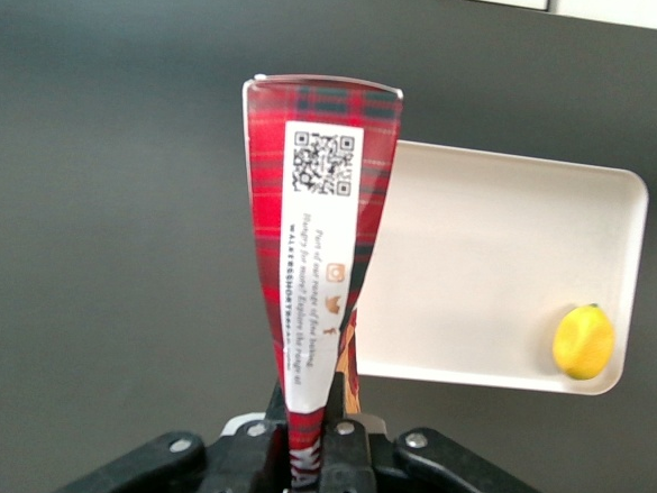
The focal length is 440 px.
shallower of the surface at (43, 329) and the red cookie box located at (319, 233): The red cookie box located at (319, 233).
yellow fruit in frame: Yes.
